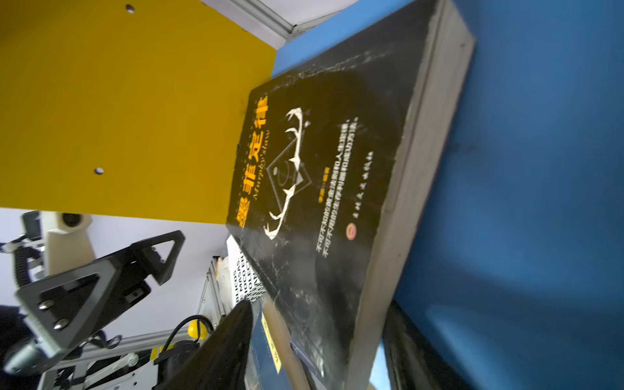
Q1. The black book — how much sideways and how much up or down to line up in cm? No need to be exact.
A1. 2 right / 7 up

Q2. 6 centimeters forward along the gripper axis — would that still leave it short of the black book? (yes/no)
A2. no

